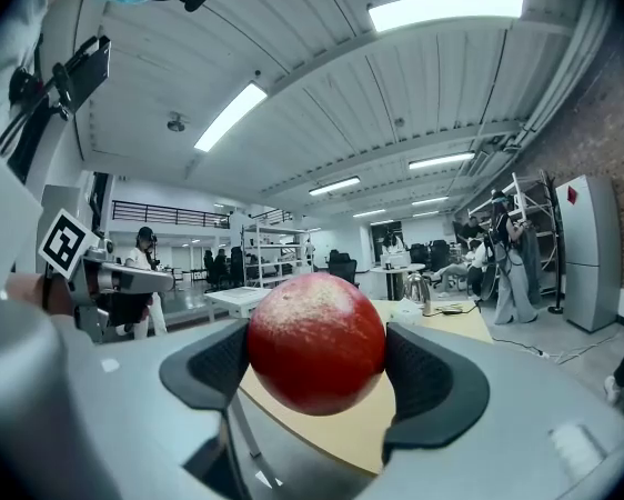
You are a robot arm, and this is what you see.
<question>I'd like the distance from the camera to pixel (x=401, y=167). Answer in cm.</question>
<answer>326.3 cm.</answer>
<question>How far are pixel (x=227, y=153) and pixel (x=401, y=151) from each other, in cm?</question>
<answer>292.4 cm.</answer>
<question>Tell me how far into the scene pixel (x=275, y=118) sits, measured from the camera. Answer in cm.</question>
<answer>179.7 cm.</answer>
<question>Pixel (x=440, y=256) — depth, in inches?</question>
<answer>143.4 in.</answer>
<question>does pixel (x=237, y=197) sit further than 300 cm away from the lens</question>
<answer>Yep.</answer>
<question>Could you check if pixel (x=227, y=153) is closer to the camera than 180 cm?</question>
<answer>Nope.</answer>
